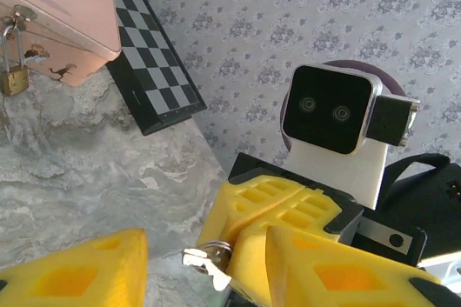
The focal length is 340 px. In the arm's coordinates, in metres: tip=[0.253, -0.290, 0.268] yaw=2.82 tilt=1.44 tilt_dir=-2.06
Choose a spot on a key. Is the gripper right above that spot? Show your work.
Key: at (207, 263)
Going straight down, the gripper lands: below the image
Gap right in the image ≈ 0.018 m
Gap up in the image ≈ 0.007 m
Image right, in the arm's axes = (cos(yaw), sin(yaw)) = (cos(2.82), sin(2.82)) = (-0.949, 0.316)
Image up, in the arm's axes = (-sin(yaw), cos(yaw)) = (-0.316, -0.949)
Move = gap right × image right + gap up × image up = 0.018 × (-0.949, 0.316) + 0.007 × (-0.316, -0.949) = (-0.019, -0.001) m
New position = tip + move = (0.253, -0.290) + (-0.019, -0.001) = (0.234, -0.291) m
Distance to move = √((-0.019)² + (-0.001)²) = 0.019 m
Lined up (within 0.02 m)? 0.019 < 0.02, so yes
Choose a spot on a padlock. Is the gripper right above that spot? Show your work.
Padlock: at (14, 79)
Going straight down, the gripper lands: below the image
Gap right in the image ≈ -0.044 m
Gap up in the image ≈ 0.254 m
Image right, in the arm's axes = (cos(yaw), sin(yaw)) = (cos(2.82), sin(2.82)) = (-0.949, 0.316)
Image up, in the arm's axes = (-sin(yaw), cos(yaw)) = (-0.316, -0.949)
Move = gap right × image right + gap up × image up = -0.044 × (-0.949, 0.316) + 0.254 × (-0.316, -0.949) = (-0.039, -0.255) m
New position = tip + move = (0.253, -0.290) + (-0.039, -0.255) = (0.214, -0.545) m
Distance to move = √((-0.039)² + (-0.255)²) = 0.258 m
Lined up (within 0.02 m)? 0.258 ≥ 0.02, so no
